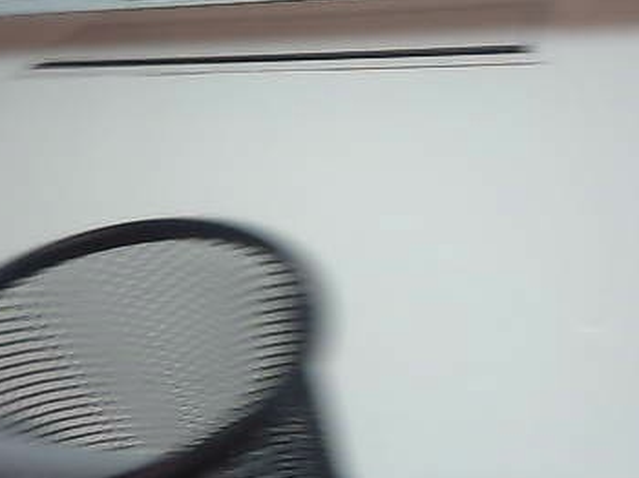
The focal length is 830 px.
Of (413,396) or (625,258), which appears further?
(625,258)

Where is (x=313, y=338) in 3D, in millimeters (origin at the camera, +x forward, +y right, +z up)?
(157, -1, -19)

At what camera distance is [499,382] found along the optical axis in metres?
0.278

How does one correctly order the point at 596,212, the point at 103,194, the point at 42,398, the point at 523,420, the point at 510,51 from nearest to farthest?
the point at 42,398
the point at 523,420
the point at 596,212
the point at 103,194
the point at 510,51

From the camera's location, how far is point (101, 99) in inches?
22.02

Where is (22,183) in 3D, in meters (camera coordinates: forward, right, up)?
(0.463, -0.164, 0.031)

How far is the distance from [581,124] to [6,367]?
327 millimetres

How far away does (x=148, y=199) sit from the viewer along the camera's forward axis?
42.7 centimetres

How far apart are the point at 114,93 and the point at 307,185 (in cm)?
21.4

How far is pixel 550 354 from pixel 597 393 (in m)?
0.023

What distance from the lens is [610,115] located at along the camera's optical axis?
43.4cm

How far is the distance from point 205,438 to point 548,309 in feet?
0.650

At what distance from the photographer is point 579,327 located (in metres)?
0.296

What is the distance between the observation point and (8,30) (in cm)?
73.3

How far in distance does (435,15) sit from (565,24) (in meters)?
0.100

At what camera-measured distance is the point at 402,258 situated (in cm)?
35.0

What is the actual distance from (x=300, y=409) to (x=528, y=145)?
0.967 feet

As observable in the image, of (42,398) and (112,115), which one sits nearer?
(42,398)

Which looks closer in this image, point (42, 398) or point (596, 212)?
point (42, 398)

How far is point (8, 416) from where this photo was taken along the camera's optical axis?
19.4cm

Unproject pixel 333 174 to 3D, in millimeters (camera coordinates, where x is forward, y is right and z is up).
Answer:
(423, 7, 33)

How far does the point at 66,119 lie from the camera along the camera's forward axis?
535 millimetres

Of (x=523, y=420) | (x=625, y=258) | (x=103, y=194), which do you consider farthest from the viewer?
(x=103, y=194)
